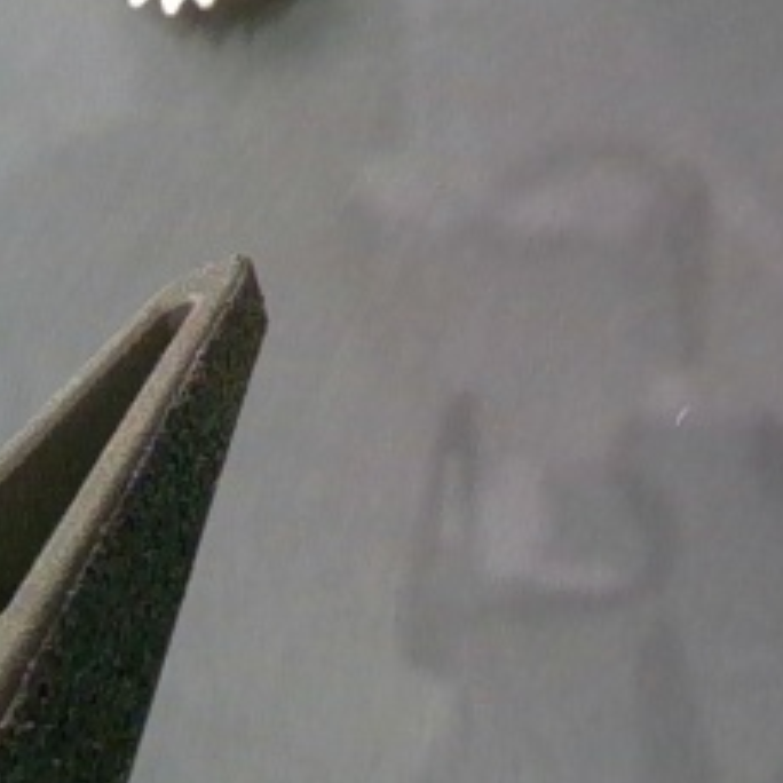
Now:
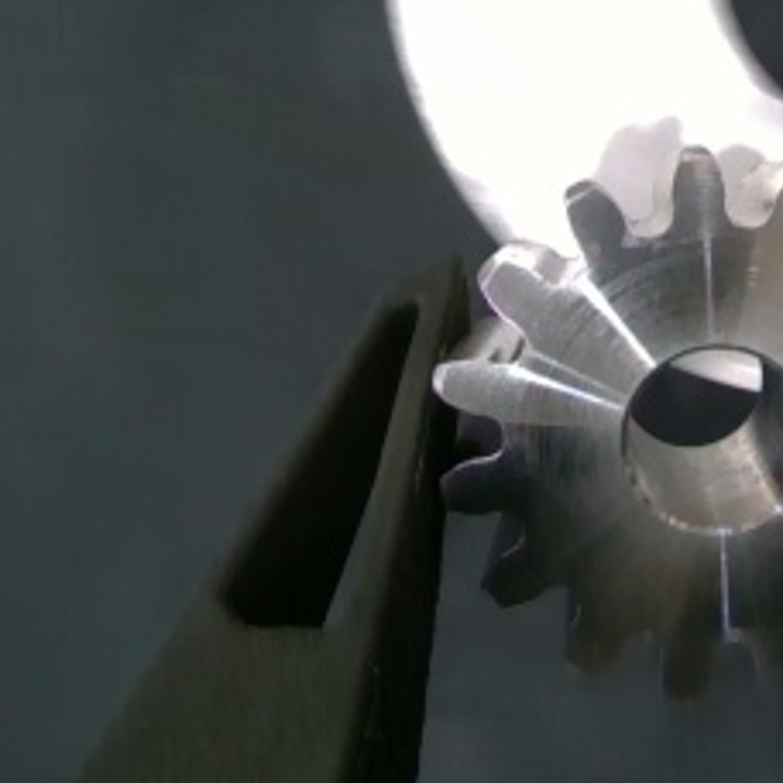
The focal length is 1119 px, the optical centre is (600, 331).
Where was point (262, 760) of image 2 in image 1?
on the gripper
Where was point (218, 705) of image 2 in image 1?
on the gripper
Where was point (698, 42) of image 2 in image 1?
out of view
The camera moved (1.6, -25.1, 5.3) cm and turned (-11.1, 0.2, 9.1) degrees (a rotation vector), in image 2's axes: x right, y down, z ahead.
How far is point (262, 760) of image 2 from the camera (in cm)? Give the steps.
Same point in image 1: it moves with the camera, so can't triangulate
Estimated depth ~ 6.7 cm
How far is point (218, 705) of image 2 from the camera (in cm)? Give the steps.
Same point in image 1: it moves with the camera, so can't triangulate
Estimated depth ~ 7.0 cm
